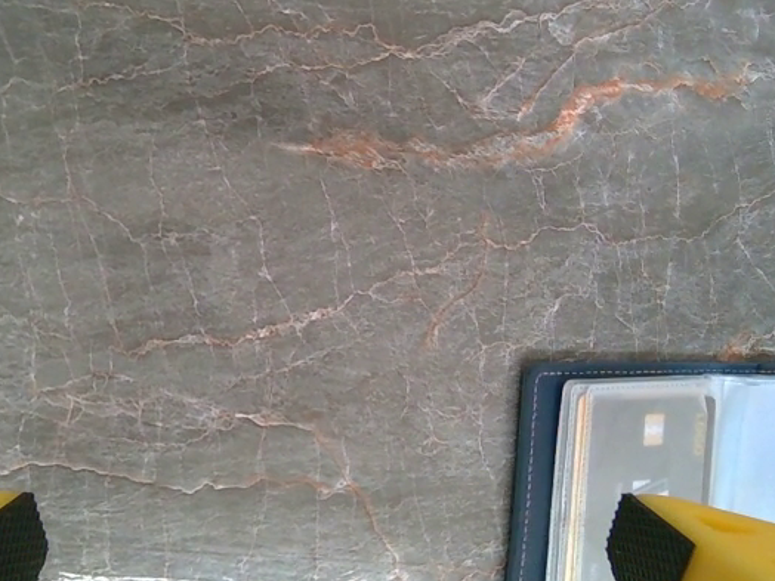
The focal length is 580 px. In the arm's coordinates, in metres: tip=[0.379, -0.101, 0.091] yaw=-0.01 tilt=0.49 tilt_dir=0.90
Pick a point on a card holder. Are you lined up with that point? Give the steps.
Card holder: pixel (533, 512)
Going straight down, the gripper lands at: (242, 409)
Error right in the image ≈ 0.095 m
Error up in the image ≈ -0.041 m
Image right, in the arm's axes = (cos(yaw), sin(yaw)) = (cos(-0.01), sin(-0.01)) = (1.000, -0.010)
Image up, in the arm's axes = (-sin(yaw), cos(yaw)) = (0.010, 1.000)
Move = error right × image right + error up × image up = 0.095 × (1.000, -0.010) + (-0.041) × (0.010, 1.000) = (0.095, -0.042) m
New position = tip + move = (0.379, -0.101) + (0.095, -0.042) = (0.474, -0.143) m
Length of the move = √(0.095² + (-0.042)²) = 0.104 m
Lined up (within 0.02 m)? 0.104 ≥ 0.02, so no
